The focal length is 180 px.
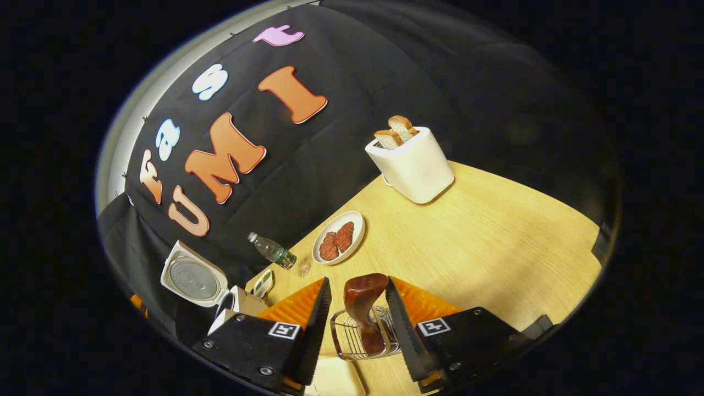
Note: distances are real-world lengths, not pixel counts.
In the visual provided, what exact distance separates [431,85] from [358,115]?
377 mm

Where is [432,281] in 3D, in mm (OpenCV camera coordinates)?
(128, 148, 244)

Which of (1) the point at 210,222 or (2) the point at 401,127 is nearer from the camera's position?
(2) the point at 401,127

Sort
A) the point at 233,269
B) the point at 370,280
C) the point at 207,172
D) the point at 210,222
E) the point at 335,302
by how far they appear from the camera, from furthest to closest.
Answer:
the point at 233,269, the point at 210,222, the point at 207,172, the point at 335,302, the point at 370,280

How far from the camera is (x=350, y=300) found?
0.112m

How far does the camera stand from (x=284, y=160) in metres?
0.639

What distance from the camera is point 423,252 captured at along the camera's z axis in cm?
30.3

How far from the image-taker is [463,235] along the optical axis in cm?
26.9

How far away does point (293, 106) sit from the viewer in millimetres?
553

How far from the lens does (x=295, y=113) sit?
56.6 cm

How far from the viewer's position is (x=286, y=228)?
766mm

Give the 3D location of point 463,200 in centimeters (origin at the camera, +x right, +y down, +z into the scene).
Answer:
(23.4, -0.3, 32.7)

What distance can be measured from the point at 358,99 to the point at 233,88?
0.537 meters

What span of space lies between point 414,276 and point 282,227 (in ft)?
2.143

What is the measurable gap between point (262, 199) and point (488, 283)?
2.586 feet

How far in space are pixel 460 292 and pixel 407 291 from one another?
0.161 m

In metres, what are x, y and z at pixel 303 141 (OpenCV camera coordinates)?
(-0.194, -0.264, 0.622)

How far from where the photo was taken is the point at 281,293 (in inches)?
19.40

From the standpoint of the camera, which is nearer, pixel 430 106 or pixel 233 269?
pixel 430 106

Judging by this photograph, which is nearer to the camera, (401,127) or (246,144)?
(401,127)

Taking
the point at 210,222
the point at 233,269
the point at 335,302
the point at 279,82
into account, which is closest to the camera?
the point at 335,302

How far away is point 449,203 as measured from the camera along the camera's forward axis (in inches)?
13.82

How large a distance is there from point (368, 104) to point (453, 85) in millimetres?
370
